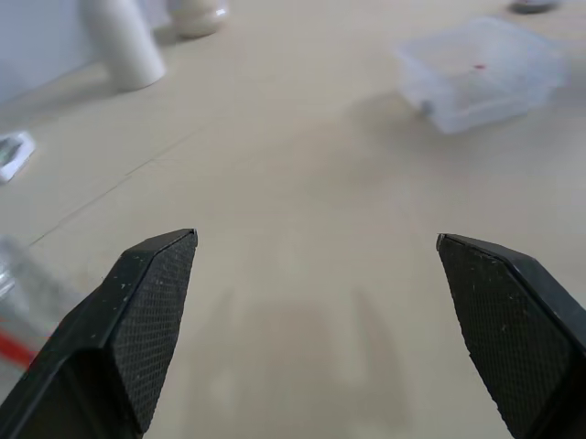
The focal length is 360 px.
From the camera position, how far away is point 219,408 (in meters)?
0.18

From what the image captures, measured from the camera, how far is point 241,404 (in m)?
0.18

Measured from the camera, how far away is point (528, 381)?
6.4 centimetres

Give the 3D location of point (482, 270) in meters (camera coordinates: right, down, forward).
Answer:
(0.042, 0.011, 0.078)

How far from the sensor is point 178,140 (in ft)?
1.28

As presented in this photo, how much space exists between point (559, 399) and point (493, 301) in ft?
0.07

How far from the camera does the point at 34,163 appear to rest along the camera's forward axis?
1.417 ft

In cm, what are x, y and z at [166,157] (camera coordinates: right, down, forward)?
(-12.9, -6.4, 37.2)

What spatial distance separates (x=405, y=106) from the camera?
0.33m

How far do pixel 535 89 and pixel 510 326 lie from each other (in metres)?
0.31

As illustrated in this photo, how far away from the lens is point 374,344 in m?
0.19

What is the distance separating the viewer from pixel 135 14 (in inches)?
18.62

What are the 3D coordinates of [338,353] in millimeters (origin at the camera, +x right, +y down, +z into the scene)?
(24, 69, 188)

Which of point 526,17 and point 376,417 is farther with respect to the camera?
point 526,17

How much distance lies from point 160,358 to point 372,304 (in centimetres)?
14.8

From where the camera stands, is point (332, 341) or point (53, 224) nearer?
point (332, 341)

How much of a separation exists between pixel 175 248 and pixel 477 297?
71 mm

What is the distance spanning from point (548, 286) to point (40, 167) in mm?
498

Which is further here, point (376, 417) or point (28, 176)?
point (28, 176)

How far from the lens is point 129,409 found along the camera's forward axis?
6.2 centimetres

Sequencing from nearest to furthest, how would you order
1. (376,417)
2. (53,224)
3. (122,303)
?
1. (122,303)
2. (376,417)
3. (53,224)

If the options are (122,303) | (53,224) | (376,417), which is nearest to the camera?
(122,303)
